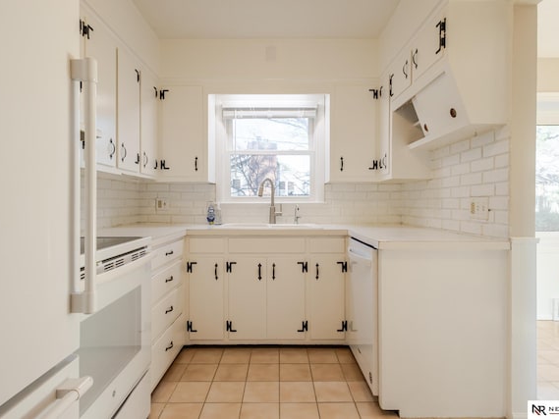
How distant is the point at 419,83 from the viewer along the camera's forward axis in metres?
2.08

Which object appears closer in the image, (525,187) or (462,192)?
(525,187)

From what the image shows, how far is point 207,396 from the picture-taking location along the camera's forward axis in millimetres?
2001

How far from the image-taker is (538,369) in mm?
2293

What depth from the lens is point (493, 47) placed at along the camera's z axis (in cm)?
175

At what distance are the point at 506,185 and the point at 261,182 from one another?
6.87ft

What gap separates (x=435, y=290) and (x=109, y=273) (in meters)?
1.53

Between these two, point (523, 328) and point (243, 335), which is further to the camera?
point (243, 335)

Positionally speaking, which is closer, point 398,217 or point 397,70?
point 397,70

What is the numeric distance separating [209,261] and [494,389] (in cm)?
193

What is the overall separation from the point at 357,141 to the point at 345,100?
0.37 meters

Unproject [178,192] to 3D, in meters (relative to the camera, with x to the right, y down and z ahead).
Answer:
(-0.95, -0.16, 3.23)

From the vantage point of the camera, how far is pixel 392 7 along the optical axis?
2.49 meters

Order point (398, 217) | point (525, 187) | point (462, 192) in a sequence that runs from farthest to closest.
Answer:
point (398, 217) → point (462, 192) → point (525, 187)

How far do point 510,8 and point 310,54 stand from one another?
4.99 ft

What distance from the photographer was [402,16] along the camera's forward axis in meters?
2.38

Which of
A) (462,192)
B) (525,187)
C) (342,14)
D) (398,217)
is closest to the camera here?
(525,187)

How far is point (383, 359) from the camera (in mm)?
1788

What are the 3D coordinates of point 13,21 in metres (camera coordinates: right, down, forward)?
(-0.46, -0.33, 0.60)

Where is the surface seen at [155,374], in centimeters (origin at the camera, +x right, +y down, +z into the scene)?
(-71, 95, 199)

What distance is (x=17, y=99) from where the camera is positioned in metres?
0.61

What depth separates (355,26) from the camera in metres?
2.73

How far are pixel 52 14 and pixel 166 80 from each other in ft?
7.82
